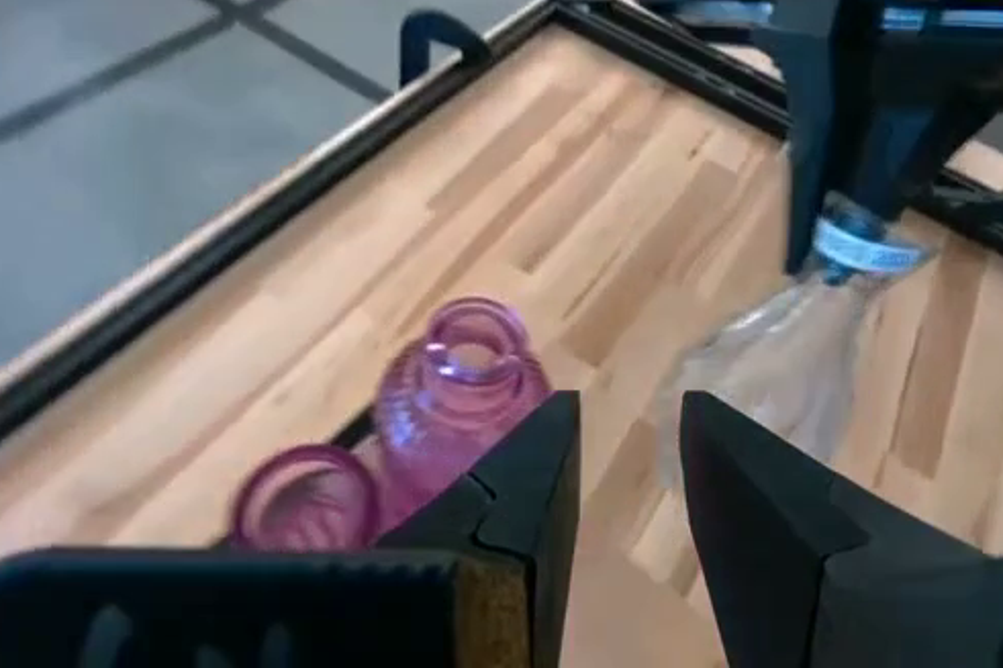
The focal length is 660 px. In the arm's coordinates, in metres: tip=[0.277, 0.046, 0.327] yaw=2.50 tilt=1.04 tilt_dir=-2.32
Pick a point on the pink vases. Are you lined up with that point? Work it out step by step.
Pink vases: at (456, 380)
Going straight down, the gripper lands: below the image
Gap right in the image ≈ -0.033 m
Gap up in the image ≈ 0.048 m
Image right, in the arm's axes = (cos(yaw), sin(yaw)) = (cos(2.50), sin(2.50)) = (-0.801, 0.598)
Image up, in the arm's axes = (-sin(yaw), cos(yaw)) = (-0.598, -0.801)
Move = gap right × image right + gap up × image up = -0.033 × (-0.801, 0.598) + 0.048 × (-0.598, -0.801) = (-0.002, -0.058) m
Goal = tip + move = (0.277, 0.046) + (-0.002, -0.058) = (0.275, -0.012) m
Distance to move = √((-0.002)² + (-0.058)²) = 0.058 m
Lined up (within 0.02 m)? 0.058 ≥ 0.02, so no
